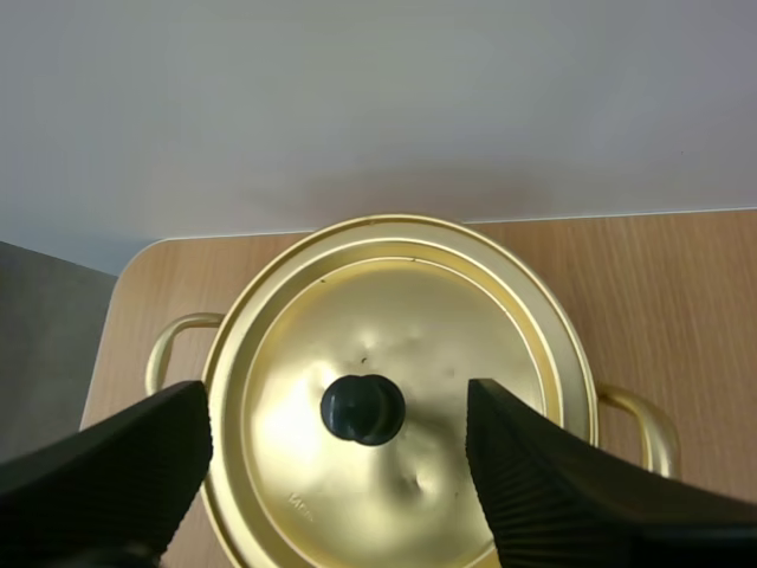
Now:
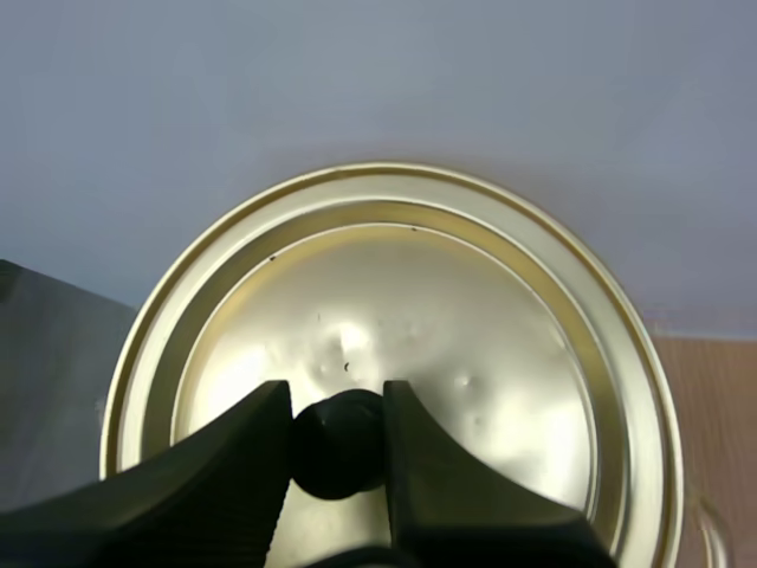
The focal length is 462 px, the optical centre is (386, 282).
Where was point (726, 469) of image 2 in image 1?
[698, 350]
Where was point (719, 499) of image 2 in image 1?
[690, 386]
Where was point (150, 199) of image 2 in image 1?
out of view
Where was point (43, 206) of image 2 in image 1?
out of view
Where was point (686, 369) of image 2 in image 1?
[651, 241]
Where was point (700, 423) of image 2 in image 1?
[668, 301]
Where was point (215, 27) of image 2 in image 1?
out of view
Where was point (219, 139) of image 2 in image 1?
out of view
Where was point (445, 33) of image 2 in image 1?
out of view
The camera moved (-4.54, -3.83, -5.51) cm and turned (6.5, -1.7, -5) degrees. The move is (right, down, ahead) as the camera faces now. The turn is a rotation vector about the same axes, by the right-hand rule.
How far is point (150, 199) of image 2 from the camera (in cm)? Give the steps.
Match in image 1: out of view, so can't triangulate
Estimated depth ≈ 21.5 cm
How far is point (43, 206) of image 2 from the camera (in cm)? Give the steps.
Match in image 1: out of view, so can't triangulate
Estimated depth ≈ 24.3 cm
